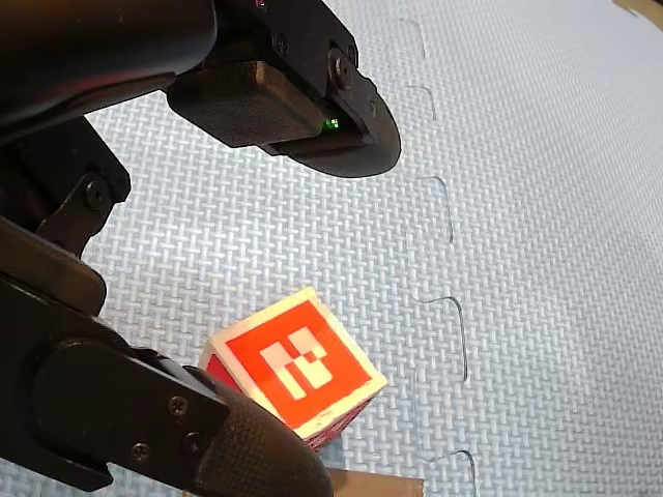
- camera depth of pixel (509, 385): 197 millimetres
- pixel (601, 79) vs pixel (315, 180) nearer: pixel (315, 180)
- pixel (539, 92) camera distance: 277 millimetres
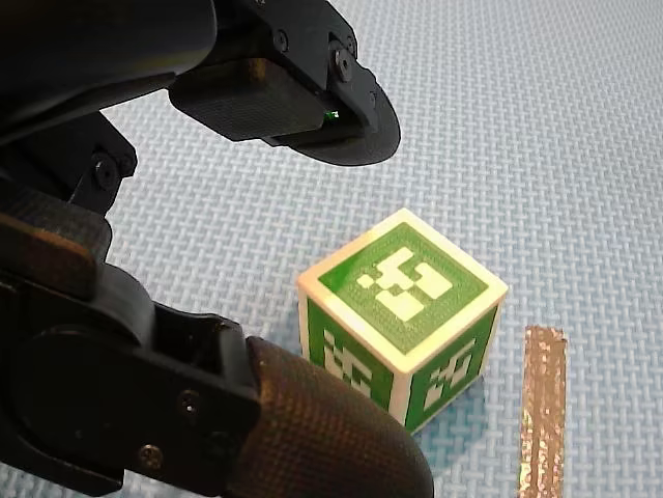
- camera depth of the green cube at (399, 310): 142 millimetres
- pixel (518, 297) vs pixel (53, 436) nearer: pixel (53, 436)
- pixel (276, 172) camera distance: 227 millimetres
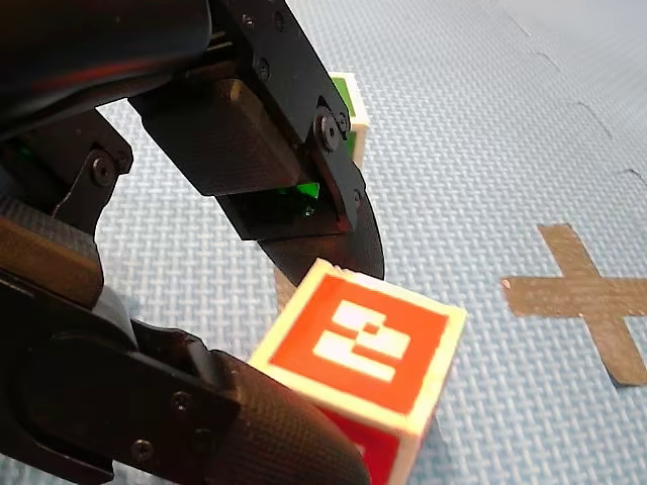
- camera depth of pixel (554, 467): 153 millimetres
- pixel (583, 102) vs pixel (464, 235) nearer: pixel (464, 235)
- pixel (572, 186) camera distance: 240 millimetres
